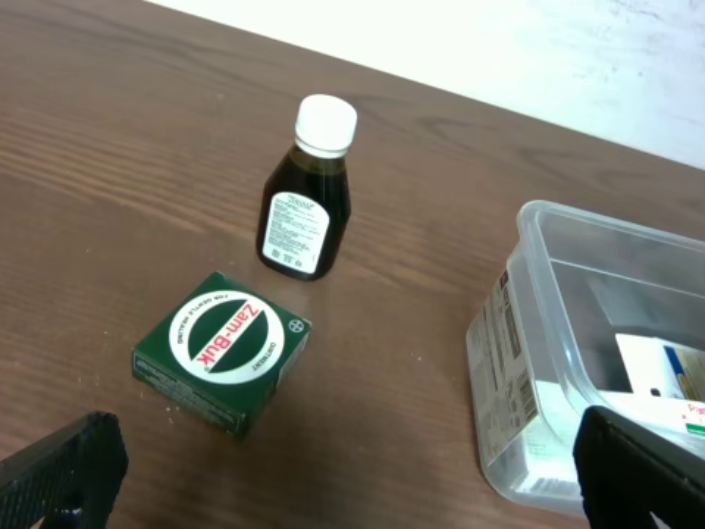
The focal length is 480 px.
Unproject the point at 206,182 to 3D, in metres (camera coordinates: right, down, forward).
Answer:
(-0.109, -0.060, 0.351)

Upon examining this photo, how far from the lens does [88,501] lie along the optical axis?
0.083 metres

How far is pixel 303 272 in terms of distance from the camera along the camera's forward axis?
0.985ft

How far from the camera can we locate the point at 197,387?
216 millimetres

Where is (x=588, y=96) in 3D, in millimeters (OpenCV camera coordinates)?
(278, -199, 569)

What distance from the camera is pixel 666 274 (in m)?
0.278

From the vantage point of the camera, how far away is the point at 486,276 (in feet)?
1.177

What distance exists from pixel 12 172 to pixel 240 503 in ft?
0.862

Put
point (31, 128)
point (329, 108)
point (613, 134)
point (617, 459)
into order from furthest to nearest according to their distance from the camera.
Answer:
point (613, 134) → point (31, 128) → point (329, 108) → point (617, 459)

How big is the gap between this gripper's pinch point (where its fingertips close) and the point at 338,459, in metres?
0.152

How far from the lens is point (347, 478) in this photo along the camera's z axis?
0.750 feet

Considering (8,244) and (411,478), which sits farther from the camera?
(8,244)

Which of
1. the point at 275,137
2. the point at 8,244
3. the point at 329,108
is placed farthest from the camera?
the point at 275,137

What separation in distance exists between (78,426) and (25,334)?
0.636 feet

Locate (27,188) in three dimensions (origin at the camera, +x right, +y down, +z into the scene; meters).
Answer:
(-0.212, -0.049, 0.301)

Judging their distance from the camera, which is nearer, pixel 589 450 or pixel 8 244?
pixel 589 450

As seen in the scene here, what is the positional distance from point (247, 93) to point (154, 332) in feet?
0.998

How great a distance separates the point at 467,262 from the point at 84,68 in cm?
37.5

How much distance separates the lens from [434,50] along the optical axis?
556mm

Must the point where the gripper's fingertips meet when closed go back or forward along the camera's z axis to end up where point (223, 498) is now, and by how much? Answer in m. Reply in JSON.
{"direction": "forward", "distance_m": 0.113}

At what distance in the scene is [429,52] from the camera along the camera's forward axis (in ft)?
1.825

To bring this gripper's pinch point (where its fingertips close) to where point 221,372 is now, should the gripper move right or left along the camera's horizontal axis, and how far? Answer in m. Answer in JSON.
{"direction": "left", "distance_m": 0.058}

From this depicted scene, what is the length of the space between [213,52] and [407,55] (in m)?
0.221

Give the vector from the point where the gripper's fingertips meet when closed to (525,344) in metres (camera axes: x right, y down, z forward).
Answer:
(0.081, 0.002, 0.122)

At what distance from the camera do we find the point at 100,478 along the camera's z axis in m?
0.086

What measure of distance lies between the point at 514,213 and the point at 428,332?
180mm
